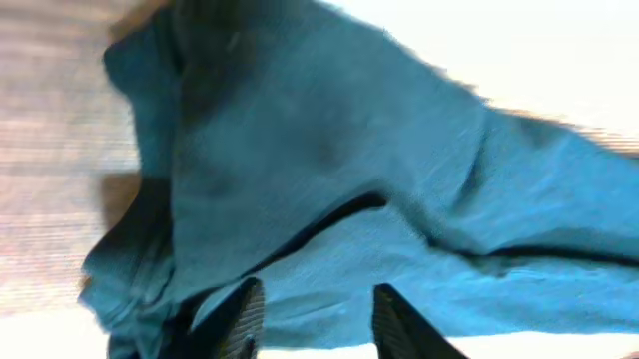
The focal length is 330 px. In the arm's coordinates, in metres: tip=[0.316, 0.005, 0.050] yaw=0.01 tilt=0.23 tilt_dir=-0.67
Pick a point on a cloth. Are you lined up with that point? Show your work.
Cloth: pixel (342, 179)
Where the gripper would land: (300, 211)
Gap right in the image ~ 0.017 m
Gap up in the image ~ 0.011 m
Image right, in the arm's axes = (cos(yaw), sin(yaw)) = (cos(0.01), sin(0.01)) = (1.000, 0.010)
Image up, in the arm's axes = (-sin(yaw), cos(yaw)) = (-0.010, 1.000)
Move = gap right * image right + gap up * image up = 0.017 * (1.000, 0.010) + 0.011 * (-0.010, 1.000) = (0.017, 0.011) m
Goal = tip + move = (0.316, 0.005) + (0.017, 0.011) = (0.333, 0.016) m
Distance to move = sqrt(0.017**2 + 0.011**2) = 0.02025 m
Lined up (within 0.02 m)? 0.02025 >= 0.02, so no
